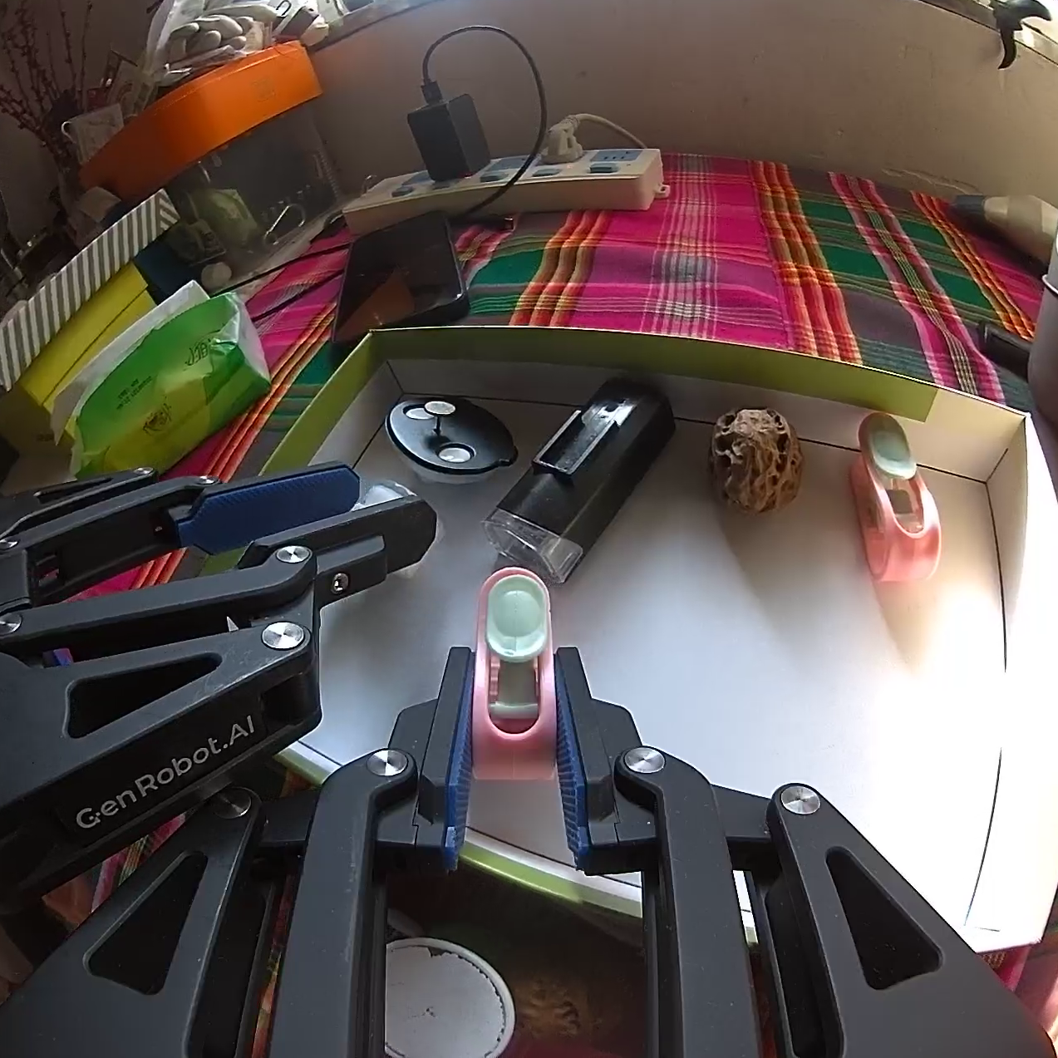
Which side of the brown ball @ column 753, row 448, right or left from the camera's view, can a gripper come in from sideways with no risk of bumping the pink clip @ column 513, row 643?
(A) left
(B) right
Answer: B
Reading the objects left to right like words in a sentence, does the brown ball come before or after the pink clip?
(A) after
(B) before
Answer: A
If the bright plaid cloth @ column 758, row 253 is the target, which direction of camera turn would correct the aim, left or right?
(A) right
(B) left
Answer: A
